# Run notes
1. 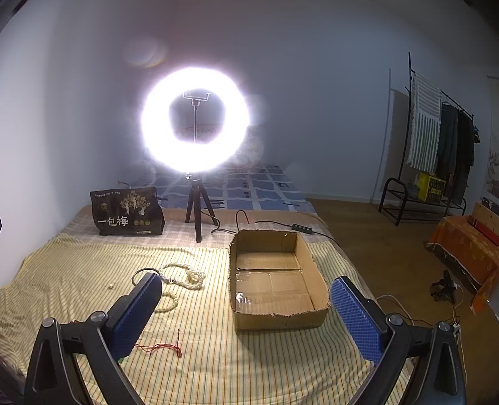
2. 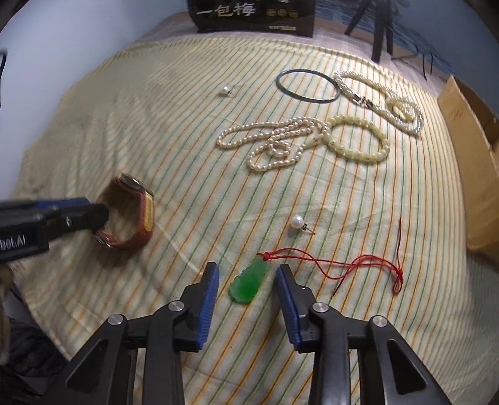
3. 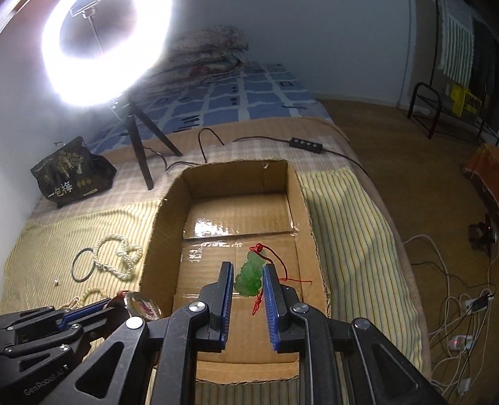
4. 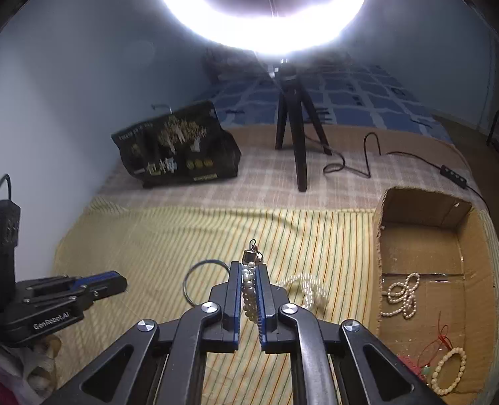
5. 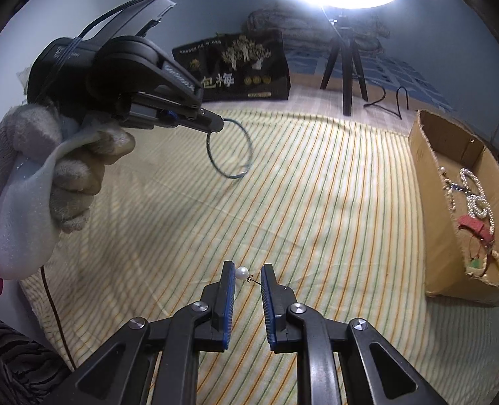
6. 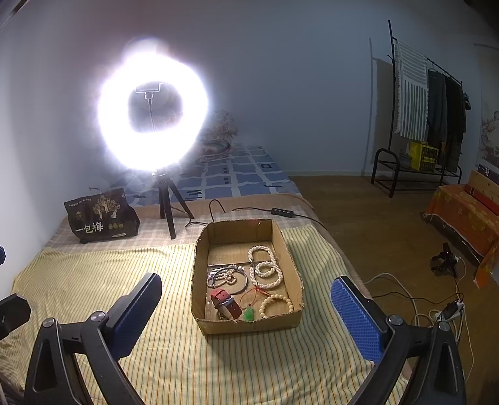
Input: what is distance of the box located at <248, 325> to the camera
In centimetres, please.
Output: 25.9 cm
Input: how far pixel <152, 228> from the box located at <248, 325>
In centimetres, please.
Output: 45.1 cm
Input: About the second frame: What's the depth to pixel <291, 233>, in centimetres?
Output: 13.0 cm
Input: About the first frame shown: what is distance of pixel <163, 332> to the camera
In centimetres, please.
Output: 28.3 cm
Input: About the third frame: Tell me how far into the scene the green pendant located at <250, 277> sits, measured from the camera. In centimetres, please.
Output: 12.2 cm
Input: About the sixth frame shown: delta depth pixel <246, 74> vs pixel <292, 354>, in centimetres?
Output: 123.5 cm
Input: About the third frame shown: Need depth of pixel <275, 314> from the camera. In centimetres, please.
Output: 7.4 cm
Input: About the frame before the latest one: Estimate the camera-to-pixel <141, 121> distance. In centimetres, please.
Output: 16.0 cm
